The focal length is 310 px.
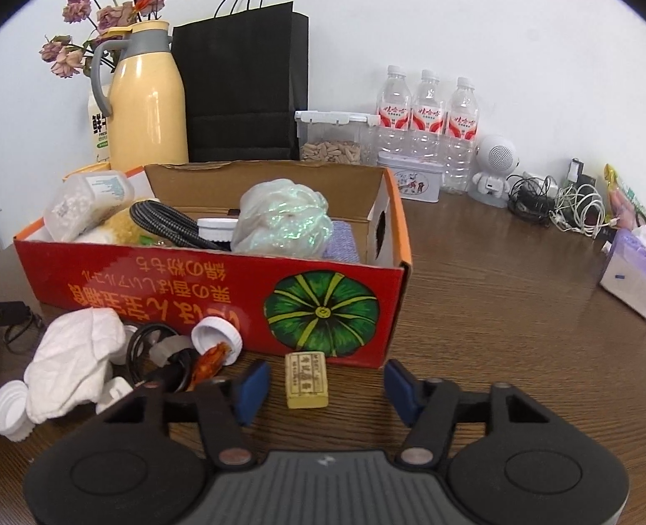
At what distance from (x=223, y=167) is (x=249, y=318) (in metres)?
0.256

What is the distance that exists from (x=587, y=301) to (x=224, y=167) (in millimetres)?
450

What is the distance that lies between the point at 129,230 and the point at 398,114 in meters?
0.456

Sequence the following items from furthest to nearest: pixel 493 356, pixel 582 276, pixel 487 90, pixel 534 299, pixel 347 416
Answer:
pixel 487 90
pixel 582 276
pixel 534 299
pixel 493 356
pixel 347 416

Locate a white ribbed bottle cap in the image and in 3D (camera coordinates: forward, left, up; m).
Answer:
(216, 336), at (0.165, 0.061, -0.041)

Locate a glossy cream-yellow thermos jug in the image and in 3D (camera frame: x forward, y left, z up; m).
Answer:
(149, 100), at (0.362, 0.257, 0.248)

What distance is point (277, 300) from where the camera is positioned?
0.154 metres

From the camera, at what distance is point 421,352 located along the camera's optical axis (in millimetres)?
187

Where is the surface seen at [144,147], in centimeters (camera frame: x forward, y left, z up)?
(39.1, 26.9, 18.0)

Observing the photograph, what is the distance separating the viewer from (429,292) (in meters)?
0.248

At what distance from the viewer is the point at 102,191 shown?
214 mm

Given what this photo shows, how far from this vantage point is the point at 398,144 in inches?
20.08

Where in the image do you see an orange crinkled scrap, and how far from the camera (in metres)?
(209, 362), 0.156 metres

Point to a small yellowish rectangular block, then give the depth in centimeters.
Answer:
(306,380), 15.1 centimeters

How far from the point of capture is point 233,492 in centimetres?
4.1

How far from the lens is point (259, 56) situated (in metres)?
0.422

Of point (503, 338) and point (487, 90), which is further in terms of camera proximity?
point (487, 90)

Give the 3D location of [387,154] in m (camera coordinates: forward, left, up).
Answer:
(0.482, -0.105, 0.180)

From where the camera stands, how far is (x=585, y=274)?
0.298m

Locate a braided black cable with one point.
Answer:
[169, 225]

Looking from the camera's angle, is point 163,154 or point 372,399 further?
point 163,154

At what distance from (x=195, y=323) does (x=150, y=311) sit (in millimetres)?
35

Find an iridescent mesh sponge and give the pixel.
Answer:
(283, 219)
